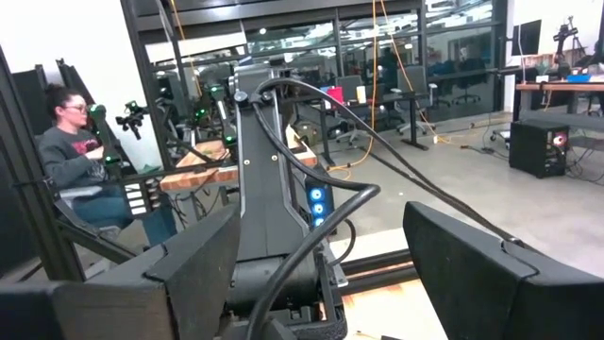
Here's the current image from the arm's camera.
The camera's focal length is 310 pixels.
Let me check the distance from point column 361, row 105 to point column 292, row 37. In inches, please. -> About 61.7 in, straight-line.
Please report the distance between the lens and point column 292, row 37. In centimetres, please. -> I'd say 456.1 cm.
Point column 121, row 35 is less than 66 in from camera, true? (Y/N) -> N.
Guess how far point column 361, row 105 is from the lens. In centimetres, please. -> I'd say 398.4 cm.
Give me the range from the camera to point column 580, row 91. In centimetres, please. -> 276.6 cm or so.
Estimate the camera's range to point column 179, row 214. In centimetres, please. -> About 162.0 cm.
